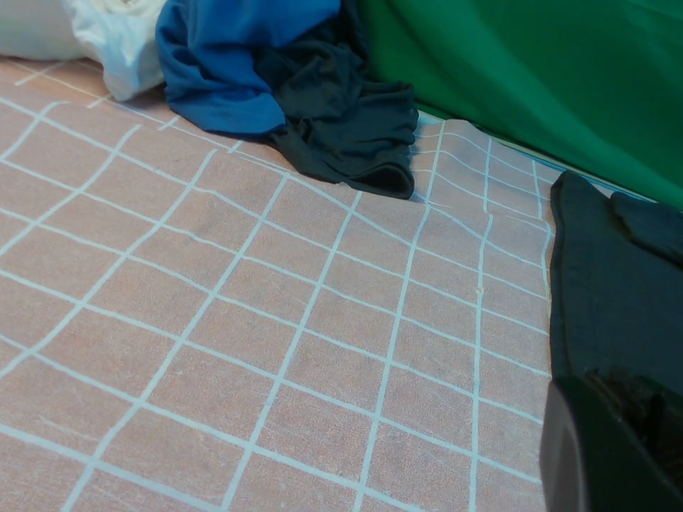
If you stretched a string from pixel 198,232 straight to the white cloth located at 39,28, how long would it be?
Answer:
20.9 cm
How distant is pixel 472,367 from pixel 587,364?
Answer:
7.8 cm
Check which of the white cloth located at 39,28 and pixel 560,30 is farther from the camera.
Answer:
pixel 560,30
